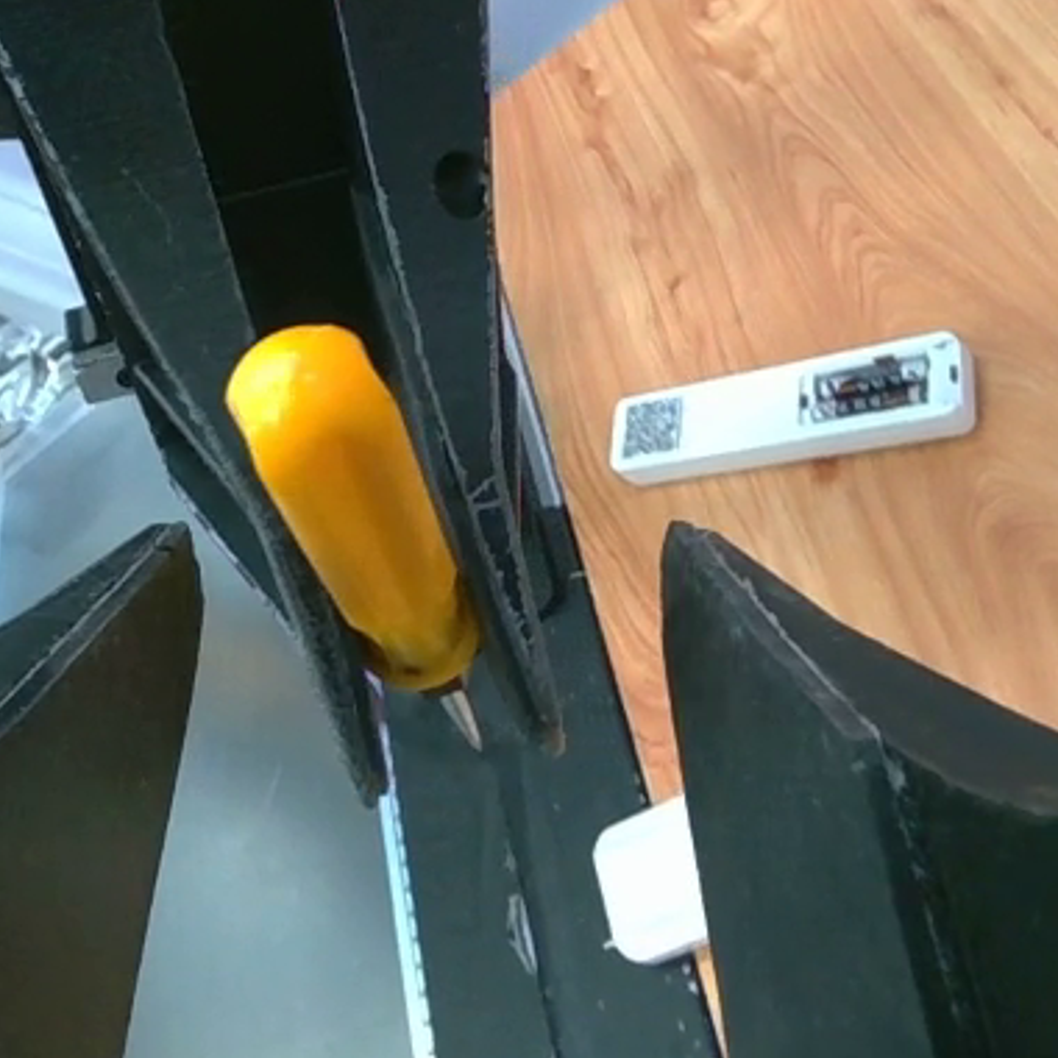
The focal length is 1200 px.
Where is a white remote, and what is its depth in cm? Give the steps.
Position in the image: (870, 399)
Edge pixels: (610, 445), (972, 379)
Apparent size = √((972 − 610)² + (445 − 379)²) = 368 px
True size ≈ 15.0 cm
Distance from the camera = focal length × true size / apparent size = 1200 × 15.0 / 368 = 48.9 cm
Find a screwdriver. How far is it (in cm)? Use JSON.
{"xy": [313, 407], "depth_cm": 11.2}
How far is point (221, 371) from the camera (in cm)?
16.2
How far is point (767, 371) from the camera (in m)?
0.488
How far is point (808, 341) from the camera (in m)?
0.506
